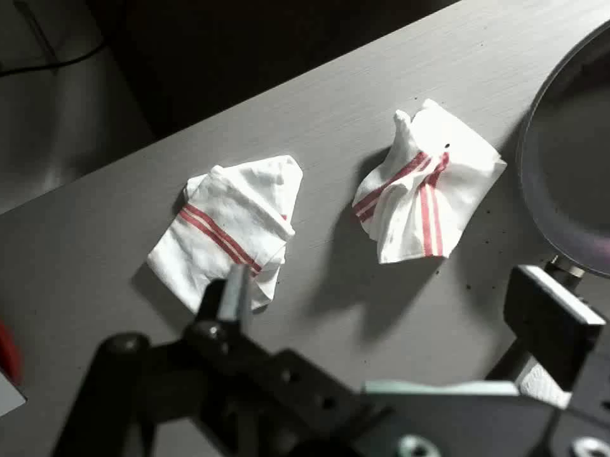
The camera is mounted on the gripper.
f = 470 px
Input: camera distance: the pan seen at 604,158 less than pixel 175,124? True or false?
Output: true
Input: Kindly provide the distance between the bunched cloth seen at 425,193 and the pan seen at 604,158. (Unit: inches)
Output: 8.5 in
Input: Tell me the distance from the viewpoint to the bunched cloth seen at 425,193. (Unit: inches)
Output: 22.0 in
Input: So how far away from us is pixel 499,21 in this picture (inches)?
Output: 21.0 in
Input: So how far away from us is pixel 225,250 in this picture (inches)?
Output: 25.6 in
